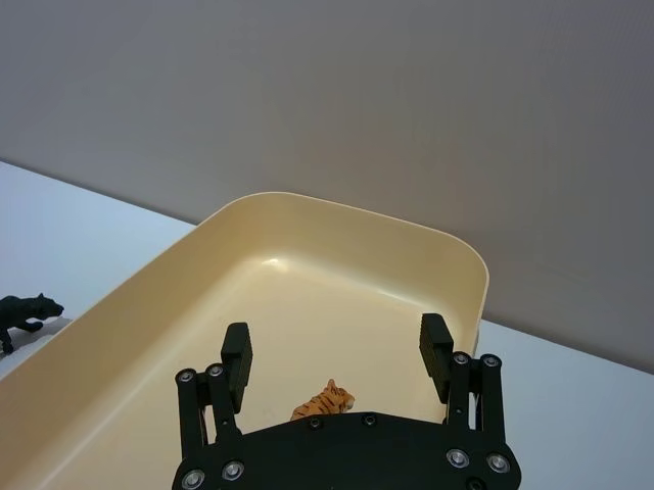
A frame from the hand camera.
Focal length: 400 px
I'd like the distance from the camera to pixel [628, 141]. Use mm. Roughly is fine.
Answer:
232 mm
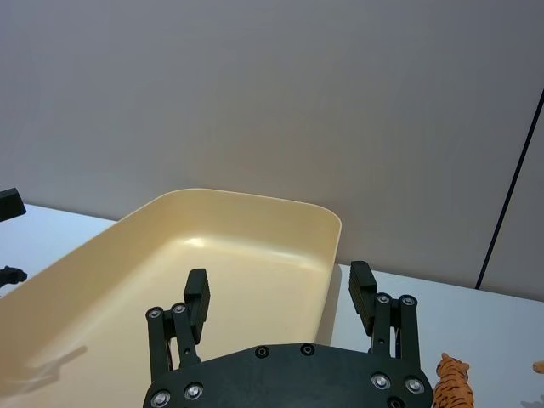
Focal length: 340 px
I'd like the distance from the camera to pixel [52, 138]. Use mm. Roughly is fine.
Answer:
522 mm
